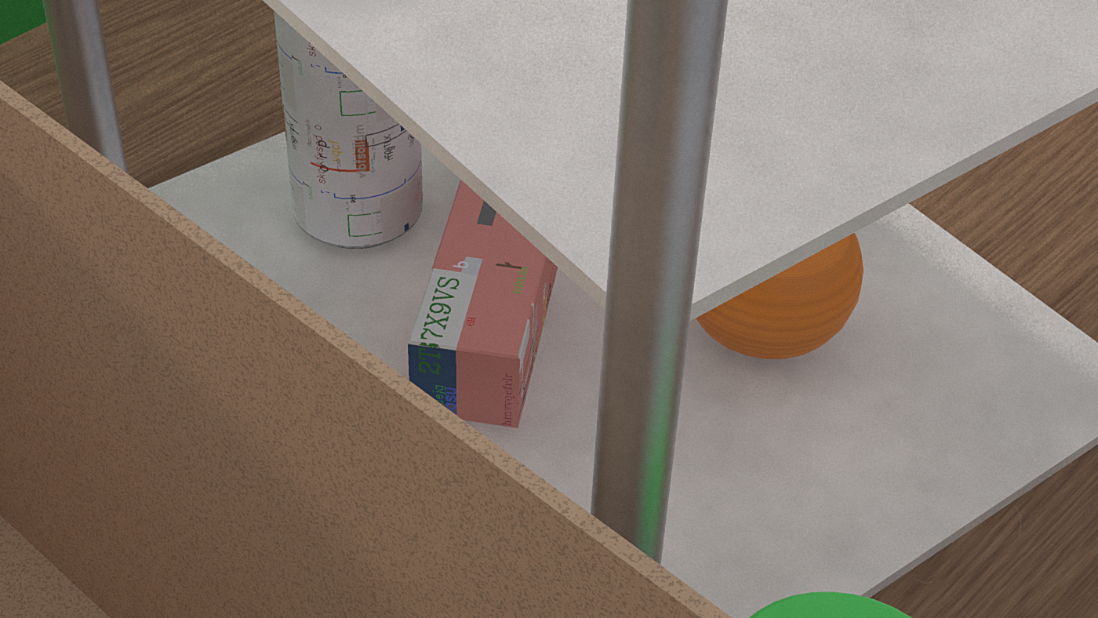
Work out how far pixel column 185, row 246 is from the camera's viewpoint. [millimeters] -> 396 mm
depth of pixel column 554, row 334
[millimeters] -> 678 mm
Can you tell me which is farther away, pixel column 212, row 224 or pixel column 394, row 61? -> pixel column 212, row 224
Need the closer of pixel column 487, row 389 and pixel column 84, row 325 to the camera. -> pixel column 84, row 325
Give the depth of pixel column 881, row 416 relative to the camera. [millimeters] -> 653 mm
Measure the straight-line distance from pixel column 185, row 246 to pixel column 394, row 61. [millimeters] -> 110 mm
